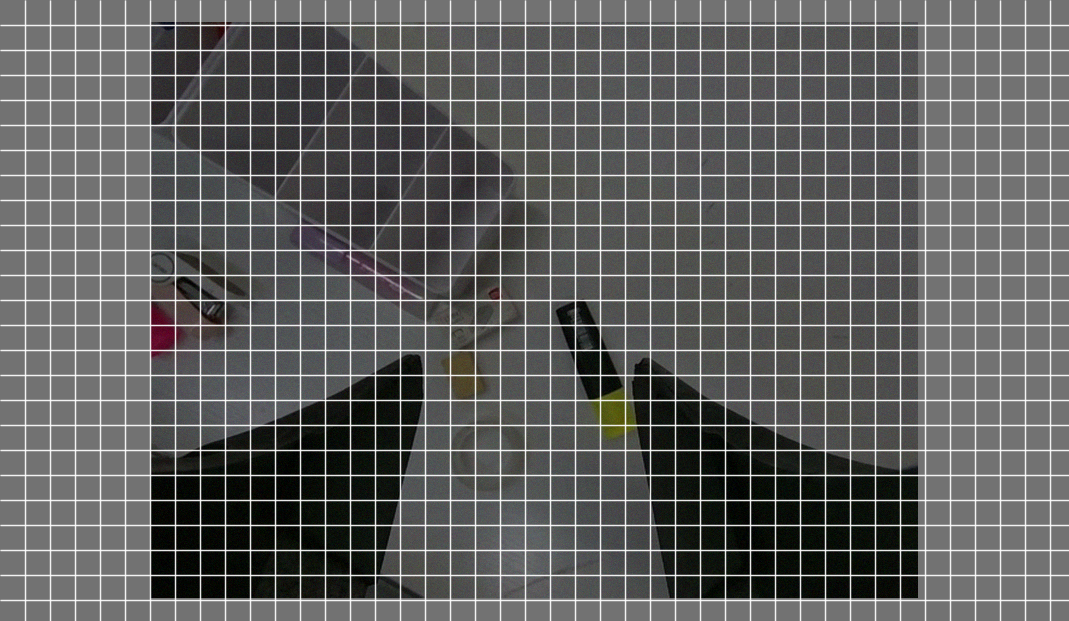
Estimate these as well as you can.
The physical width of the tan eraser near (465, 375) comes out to 2.5 cm.
